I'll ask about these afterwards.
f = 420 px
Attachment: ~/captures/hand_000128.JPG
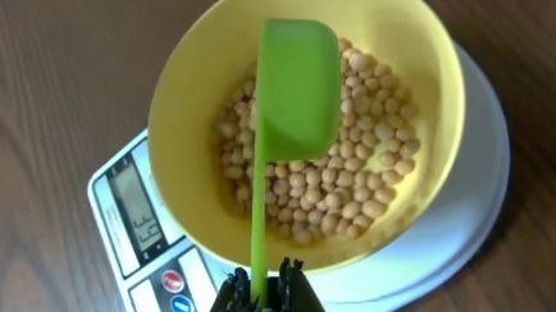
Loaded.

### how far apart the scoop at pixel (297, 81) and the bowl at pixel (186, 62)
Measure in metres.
The distance of the scoop at pixel (297, 81) from the bowl at pixel (186, 62) is about 0.082 m.

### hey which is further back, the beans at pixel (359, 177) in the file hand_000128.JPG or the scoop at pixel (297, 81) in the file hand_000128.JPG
Between the beans at pixel (359, 177) in the file hand_000128.JPG and the scoop at pixel (297, 81) in the file hand_000128.JPG, the more distant from the lens is the beans.

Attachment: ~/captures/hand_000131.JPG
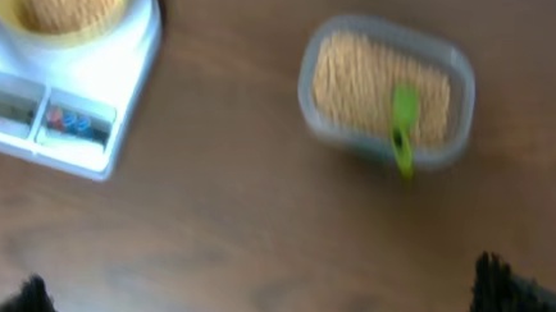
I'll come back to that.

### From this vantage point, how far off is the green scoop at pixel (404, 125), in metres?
Judging by eye, the green scoop at pixel (404, 125) is 0.405 m from the camera.

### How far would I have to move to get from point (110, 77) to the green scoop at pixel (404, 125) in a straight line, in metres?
Straight-line distance, point (110, 77) to the green scoop at pixel (404, 125): 0.288 m.

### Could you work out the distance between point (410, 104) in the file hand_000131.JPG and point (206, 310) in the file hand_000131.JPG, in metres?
Point (206, 310) in the file hand_000131.JPG lies at a distance from point (410, 104) in the file hand_000131.JPG of about 0.276 m.

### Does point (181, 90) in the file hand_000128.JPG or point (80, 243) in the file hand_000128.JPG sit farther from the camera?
Of point (181, 90) in the file hand_000128.JPG and point (80, 243) in the file hand_000128.JPG, the more distant from the viewpoint is point (80, 243) in the file hand_000128.JPG.

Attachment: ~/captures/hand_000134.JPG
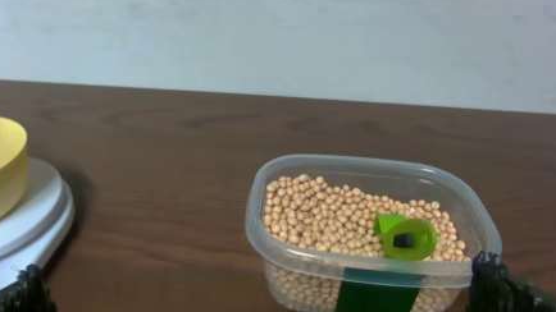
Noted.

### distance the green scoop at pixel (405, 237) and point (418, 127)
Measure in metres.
Taking depth into account, the green scoop at pixel (405, 237) and point (418, 127) are 0.317 m apart.

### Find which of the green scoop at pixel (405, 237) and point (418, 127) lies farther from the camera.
Of the green scoop at pixel (405, 237) and point (418, 127), the one sitting further away is point (418, 127).

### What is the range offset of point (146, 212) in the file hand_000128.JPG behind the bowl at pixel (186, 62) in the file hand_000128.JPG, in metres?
The depth offset of point (146, 212) in the file hand_000128.JPG relative to the bowl at pixel (186, 62) in the file hand_000128.JPG is 0.056 m.

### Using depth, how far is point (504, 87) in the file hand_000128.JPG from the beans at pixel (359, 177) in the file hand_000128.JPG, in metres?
Taking depth into account, point (504, 87) in the file hand_000128.JPG and the beans at pixel (359, 177) in the file hand_000128.JPG are 0.096 m apart.

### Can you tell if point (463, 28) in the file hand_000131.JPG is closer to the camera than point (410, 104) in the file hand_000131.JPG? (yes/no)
No

